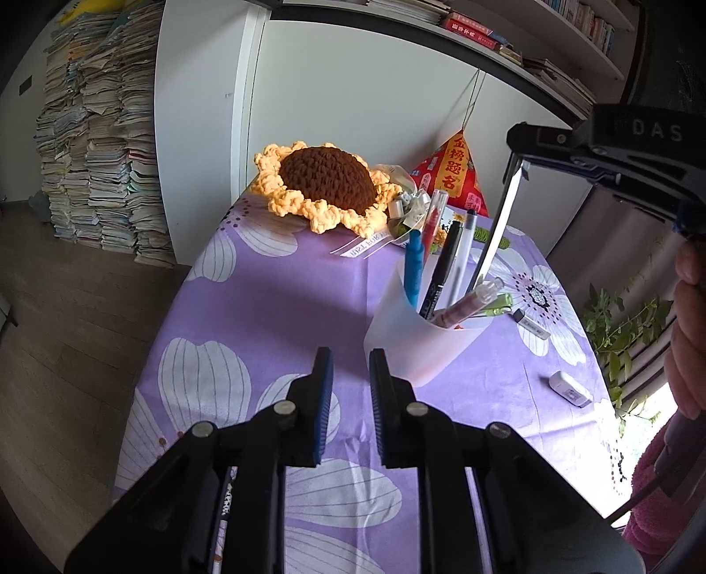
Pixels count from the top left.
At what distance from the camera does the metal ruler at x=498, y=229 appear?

14.3 centimeters

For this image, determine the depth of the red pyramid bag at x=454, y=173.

51.7 centimeters

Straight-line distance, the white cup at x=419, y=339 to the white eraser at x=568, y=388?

24.5 centimeters

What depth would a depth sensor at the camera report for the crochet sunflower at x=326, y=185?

30.2 centimeters

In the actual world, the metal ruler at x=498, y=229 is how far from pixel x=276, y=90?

60.4 centimeters

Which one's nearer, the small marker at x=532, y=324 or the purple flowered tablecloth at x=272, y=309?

the purple flowered tablecloth

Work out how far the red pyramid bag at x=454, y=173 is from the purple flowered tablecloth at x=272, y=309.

48.0 centimeters

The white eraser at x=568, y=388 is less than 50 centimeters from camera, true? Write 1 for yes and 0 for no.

1

